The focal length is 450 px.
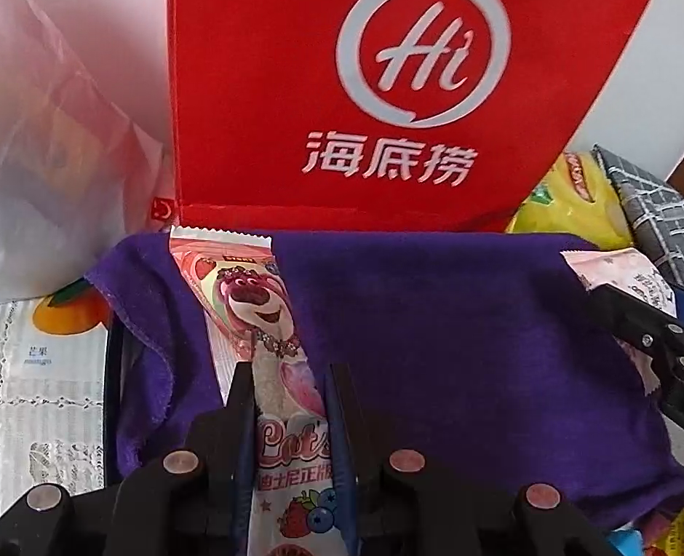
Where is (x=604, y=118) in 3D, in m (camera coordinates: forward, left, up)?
(0.410, -0.295, 0.170)

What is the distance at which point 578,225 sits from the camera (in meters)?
0.34

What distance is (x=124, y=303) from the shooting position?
0.20 meters

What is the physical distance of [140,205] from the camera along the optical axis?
0.820ft

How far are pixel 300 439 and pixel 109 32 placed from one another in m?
0.27

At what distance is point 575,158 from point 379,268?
9.72 inches

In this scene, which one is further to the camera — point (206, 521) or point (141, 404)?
point (141, 404)

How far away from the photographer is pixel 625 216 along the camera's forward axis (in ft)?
1.24

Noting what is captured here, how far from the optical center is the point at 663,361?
0.436ft

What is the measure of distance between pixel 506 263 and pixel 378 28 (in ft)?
0.64

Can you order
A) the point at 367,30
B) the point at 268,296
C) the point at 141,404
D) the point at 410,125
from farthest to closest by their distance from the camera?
the point at 410,125
the point at 141,404
the point at 367,30
the point at 268,296

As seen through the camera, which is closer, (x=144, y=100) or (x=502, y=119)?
(x=502, y=119)

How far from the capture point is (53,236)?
18.8cm

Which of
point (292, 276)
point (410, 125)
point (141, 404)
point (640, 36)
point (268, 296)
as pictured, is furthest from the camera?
point (640, 36)

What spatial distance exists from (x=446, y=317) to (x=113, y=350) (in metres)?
0.20

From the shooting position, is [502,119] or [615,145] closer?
[502,119]

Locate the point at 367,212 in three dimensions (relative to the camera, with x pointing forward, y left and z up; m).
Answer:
(0.260, -0.015, 0.038)

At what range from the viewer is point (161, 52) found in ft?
0.82

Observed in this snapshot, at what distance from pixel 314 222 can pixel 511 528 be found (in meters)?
0.21

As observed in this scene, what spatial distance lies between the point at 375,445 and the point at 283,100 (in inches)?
6.20

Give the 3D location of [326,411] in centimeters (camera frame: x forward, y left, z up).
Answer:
(10.7, 0.3, -3.3)

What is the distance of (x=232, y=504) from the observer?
2.70 inches

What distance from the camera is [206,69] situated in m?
0.17
